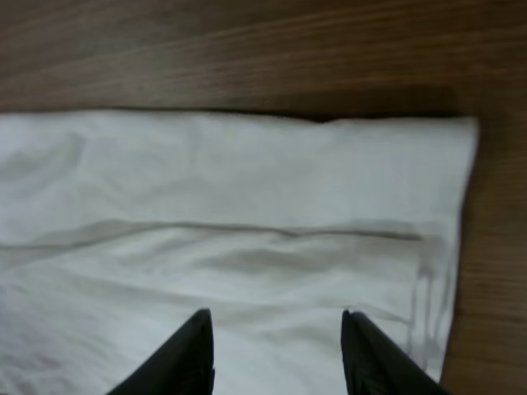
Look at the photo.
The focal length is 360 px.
the white fabric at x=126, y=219 lateral side vs the fingertips: left
fingers to the white fabric forward along the approach axis (inches): 5
